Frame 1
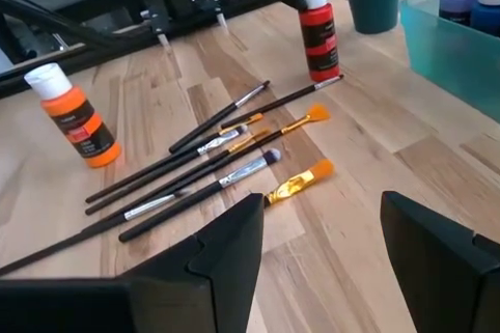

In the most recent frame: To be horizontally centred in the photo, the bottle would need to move right.
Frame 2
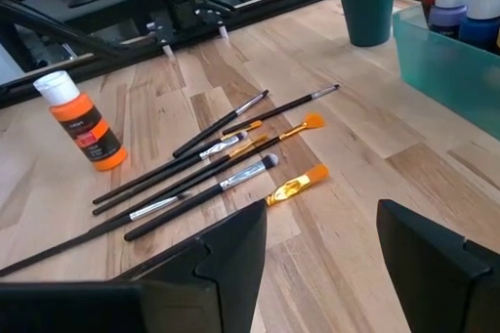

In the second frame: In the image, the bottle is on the left.
